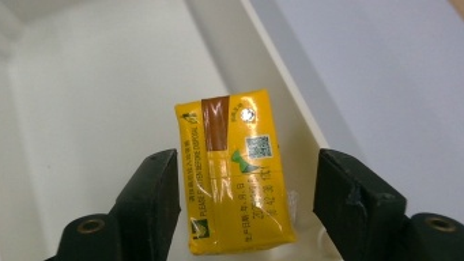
### How wide is the yellow carton where the fingers would close on it? Reply in plain English.
3.7 cm

### How long do you think the yellow carton is? Reply in plain English.
My estimate is 6.2 cm.

### From where the camera stands, is the white tray or the yellow carton closer? Reply in plain English.
It's the yellow carton.

